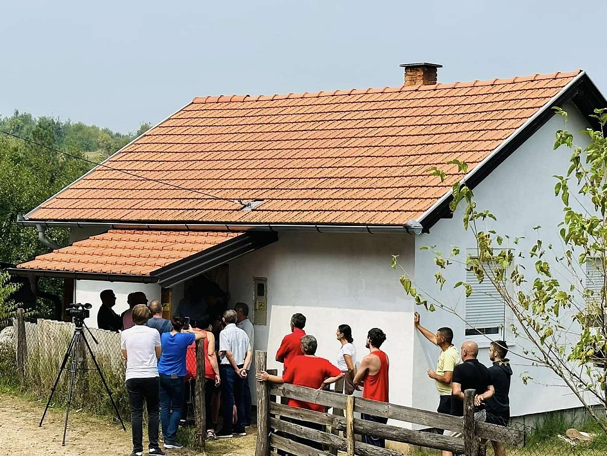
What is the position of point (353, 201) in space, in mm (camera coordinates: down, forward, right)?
(-384, 13359, 717)

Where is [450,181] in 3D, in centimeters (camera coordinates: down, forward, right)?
(-64, 1261, 199)

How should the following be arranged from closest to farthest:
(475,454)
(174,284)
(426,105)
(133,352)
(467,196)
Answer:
(467,196)
(475,454)
(133,352)
(174,284)
(426,105)

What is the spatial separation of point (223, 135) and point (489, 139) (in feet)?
20.5

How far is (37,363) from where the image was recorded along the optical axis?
1473 cm

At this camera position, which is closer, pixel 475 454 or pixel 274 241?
pixel 475 454

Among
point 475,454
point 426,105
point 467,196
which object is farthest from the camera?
point 426,105

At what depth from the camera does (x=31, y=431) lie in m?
12.6

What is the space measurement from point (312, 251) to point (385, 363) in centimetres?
324

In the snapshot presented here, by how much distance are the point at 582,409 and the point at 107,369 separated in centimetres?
751

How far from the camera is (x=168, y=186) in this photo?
16.6 m

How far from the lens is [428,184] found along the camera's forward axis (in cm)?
1291

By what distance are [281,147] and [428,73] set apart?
3473 mm

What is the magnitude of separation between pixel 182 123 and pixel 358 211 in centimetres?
763

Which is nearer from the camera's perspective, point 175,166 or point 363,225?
point 363,225

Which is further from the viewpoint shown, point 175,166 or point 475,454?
point 175,166

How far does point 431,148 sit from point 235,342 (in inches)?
167

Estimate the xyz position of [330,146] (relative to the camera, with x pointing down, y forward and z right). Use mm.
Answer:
(-1382, 15781, 454)

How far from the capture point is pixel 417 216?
1204cm

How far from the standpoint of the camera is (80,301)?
16.5 m

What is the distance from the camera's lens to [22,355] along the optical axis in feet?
50.2

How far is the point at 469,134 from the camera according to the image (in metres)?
14.1

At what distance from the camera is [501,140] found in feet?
43.8
